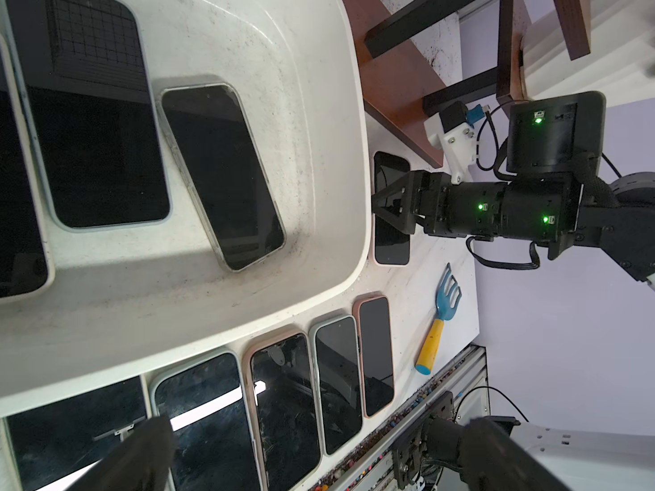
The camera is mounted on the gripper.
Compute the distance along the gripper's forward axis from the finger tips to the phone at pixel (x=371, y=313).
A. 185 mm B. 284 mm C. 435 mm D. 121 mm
B.

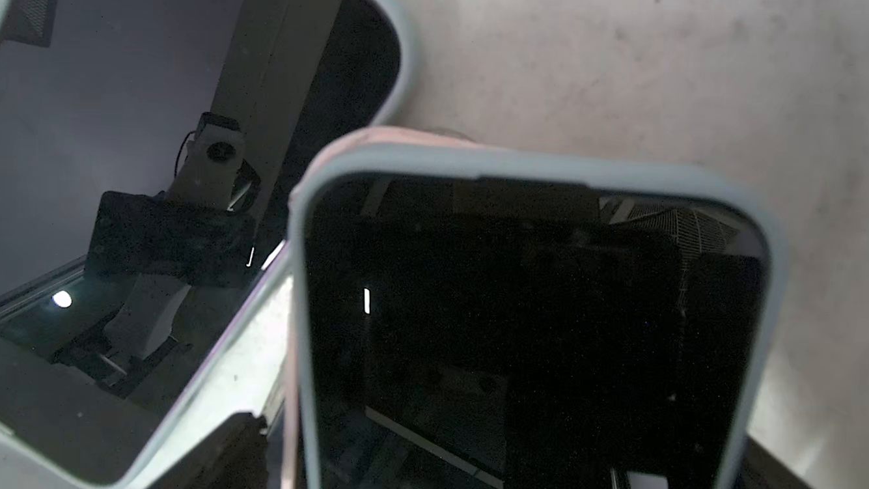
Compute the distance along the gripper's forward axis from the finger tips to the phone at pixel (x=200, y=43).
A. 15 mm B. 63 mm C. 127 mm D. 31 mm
D.

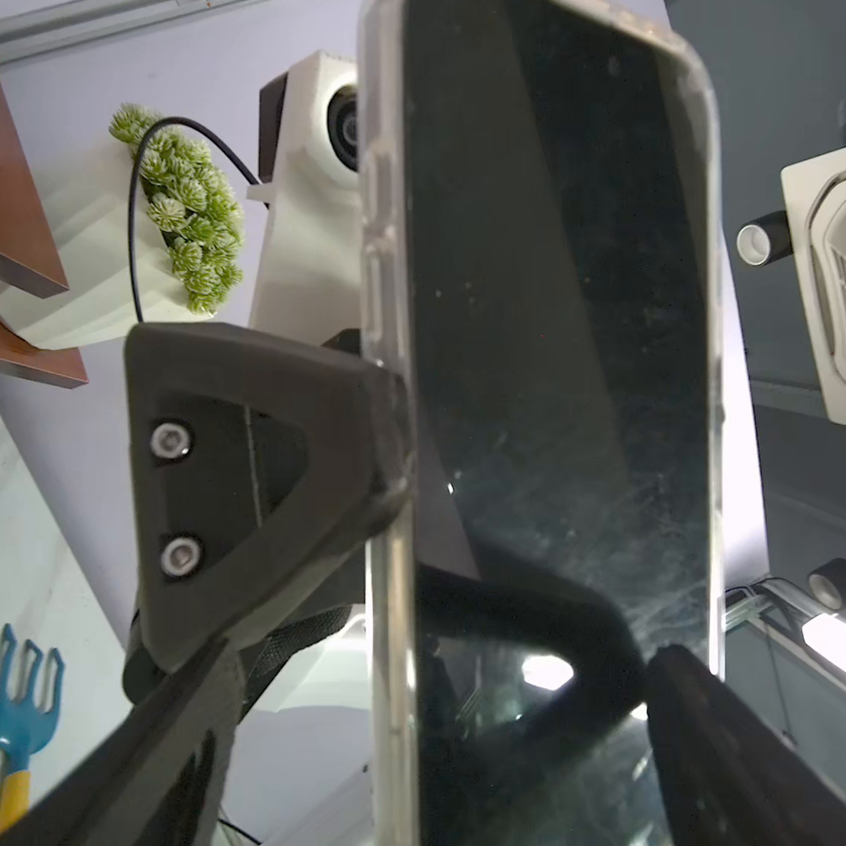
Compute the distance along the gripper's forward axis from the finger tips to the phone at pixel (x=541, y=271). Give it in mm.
21 mm.

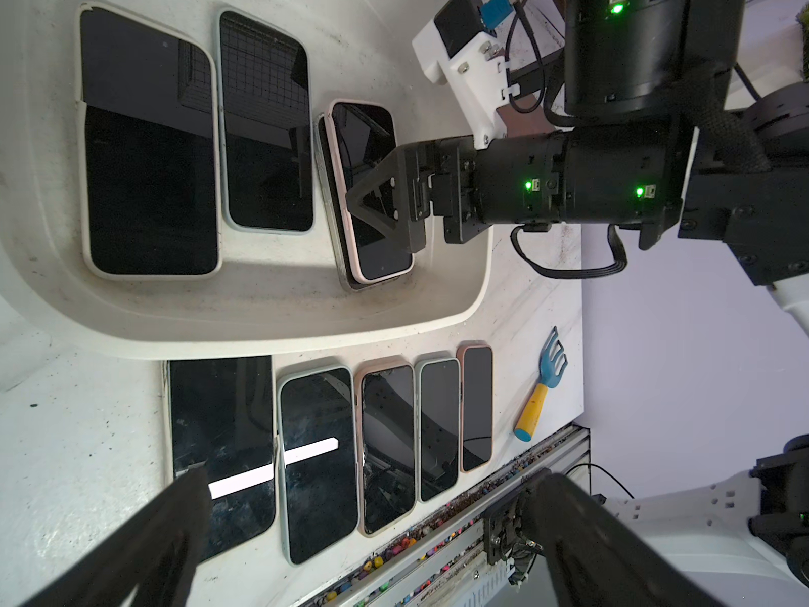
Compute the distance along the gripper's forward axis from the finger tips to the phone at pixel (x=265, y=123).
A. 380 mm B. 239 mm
B.

